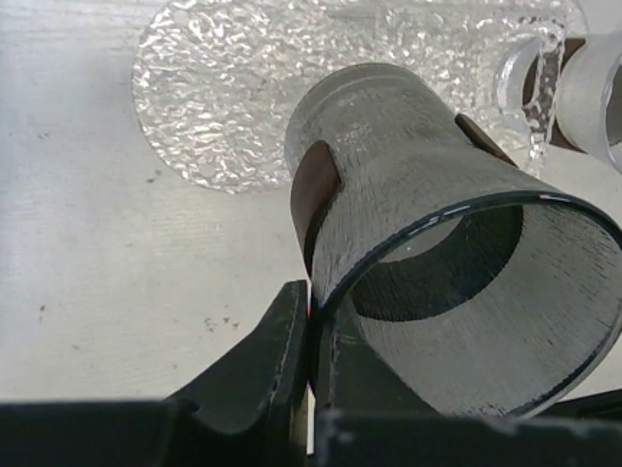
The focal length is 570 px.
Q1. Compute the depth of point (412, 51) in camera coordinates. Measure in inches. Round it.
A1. 13

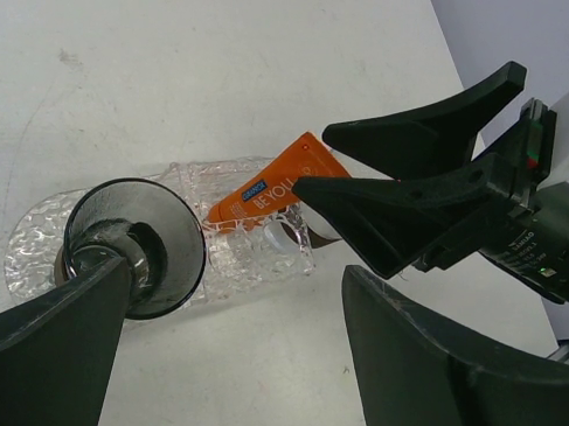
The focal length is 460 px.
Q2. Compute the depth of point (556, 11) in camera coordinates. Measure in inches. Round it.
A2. 27

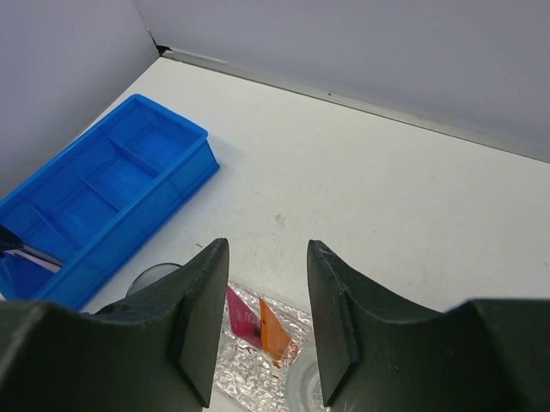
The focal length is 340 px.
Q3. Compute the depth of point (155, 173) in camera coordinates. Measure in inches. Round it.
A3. 22

